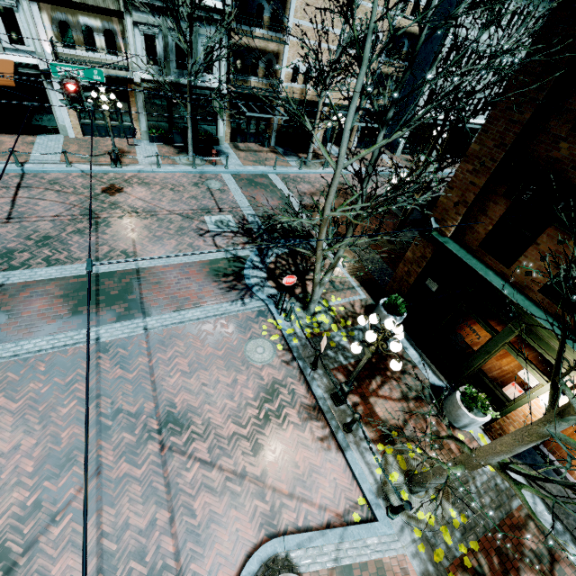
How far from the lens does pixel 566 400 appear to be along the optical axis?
6.71 meters

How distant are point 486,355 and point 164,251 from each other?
11.9 m

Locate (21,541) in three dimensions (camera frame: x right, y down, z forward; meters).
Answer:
(-5.02, 4.77, 5.42)

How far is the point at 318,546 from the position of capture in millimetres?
6066

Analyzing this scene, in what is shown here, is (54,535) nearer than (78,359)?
Yes

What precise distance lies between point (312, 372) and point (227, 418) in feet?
9.44

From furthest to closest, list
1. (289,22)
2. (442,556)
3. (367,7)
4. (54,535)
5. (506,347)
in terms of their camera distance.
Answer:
(367,7) > (289,22) > (506,347) > (442,556) > (54,535)

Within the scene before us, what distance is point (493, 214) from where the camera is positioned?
758 centimetres

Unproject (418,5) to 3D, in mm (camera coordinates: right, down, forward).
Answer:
(2568, -5534, 5648)

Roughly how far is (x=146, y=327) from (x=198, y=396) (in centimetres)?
296

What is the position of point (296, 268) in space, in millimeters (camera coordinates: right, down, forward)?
(376, -850, 12648)

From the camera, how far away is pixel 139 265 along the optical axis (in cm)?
1109

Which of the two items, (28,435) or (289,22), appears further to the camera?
(289,22)

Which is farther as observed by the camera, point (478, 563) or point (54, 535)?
point (478, 563)

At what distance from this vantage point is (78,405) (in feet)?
23.7

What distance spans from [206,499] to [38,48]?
2163 centimetres

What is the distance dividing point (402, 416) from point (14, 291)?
12.7 meters

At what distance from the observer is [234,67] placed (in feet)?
60.9

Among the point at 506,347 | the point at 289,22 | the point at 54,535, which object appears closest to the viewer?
the point at 54,535

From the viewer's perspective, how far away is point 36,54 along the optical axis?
583 inches

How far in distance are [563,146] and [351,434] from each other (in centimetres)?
834

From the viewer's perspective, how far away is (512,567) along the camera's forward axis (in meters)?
6.48

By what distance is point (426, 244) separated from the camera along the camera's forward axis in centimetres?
937
